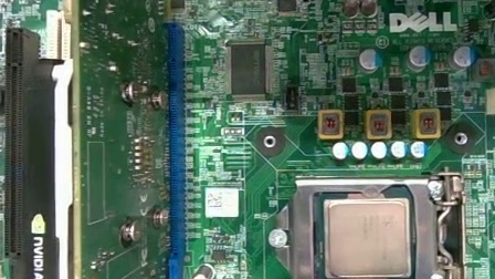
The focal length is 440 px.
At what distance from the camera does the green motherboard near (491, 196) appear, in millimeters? From the viewpoint of this photo, the green motherboard near (491, 196) is 171 millimeters away.
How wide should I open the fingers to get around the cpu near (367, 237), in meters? Side to side, the width of the cpu near (367, 237) is about 0.032 meters.
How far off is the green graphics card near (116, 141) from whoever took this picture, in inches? The green graphics card near (116, 141) lies at roughly 4.8 inches from the camera.
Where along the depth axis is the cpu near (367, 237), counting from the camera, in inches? Relative to the camera, the cpu near (367, 237) sits at a depth of 6.5 inches.
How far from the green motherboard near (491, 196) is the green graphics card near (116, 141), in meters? The distance from the green graphics card near (116, 141) to the green motherboard near (491, 196) is 0.138 meters.
